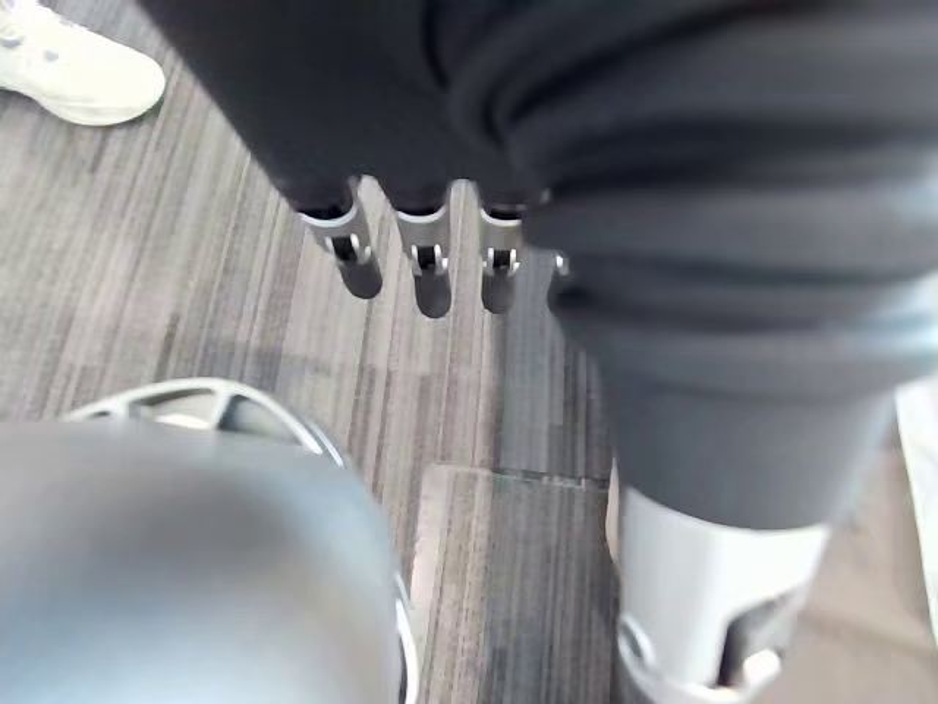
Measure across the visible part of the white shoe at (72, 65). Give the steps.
Real span ≈ 11.0 cm
Opposite edges: (50, 111), (90, 31)
Span in pixels = √((90 − 50)² + (111 − 31)²) = 89 px
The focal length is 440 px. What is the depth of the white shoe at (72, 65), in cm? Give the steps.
Distance = focal length × real span / span in pixels = 440 × 11.0 / 89 = 54.4 cm
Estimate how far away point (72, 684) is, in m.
0.104
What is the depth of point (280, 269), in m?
0.592
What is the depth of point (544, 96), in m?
0.051
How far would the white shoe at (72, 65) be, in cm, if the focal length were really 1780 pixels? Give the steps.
Distance = focal length × real span / span in pixels = 1780 × 11.0 / 89 = 220.0 cm
